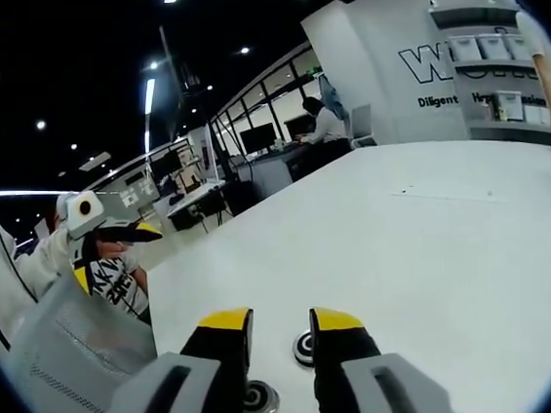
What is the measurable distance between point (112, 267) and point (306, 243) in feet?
2.802

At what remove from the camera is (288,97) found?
379.3 cm

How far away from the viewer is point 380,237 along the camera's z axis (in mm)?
315

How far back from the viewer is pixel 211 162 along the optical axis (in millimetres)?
829

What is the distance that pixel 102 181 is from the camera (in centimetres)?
403.1

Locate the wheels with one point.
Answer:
(257, 397)

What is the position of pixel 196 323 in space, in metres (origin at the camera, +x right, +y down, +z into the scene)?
(-0.126, 0.185, 0.271)

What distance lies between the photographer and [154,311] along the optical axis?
1.088 feet

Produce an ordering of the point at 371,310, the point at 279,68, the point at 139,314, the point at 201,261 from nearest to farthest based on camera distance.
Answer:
the point at 371,310
the point at 201,261
the point at 139,314
the point at 279,68

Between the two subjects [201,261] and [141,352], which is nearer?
[141,352]

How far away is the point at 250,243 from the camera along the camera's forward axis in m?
0.478

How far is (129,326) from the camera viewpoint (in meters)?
0.240

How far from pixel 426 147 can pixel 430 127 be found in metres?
0.299

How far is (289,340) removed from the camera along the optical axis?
202mm

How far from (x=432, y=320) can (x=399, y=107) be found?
2.496 meters

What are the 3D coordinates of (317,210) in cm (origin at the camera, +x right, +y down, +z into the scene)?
(10.6, 1.1, 51.5)

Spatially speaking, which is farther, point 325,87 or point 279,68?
point 279,68

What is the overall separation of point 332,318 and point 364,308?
0.496 feet
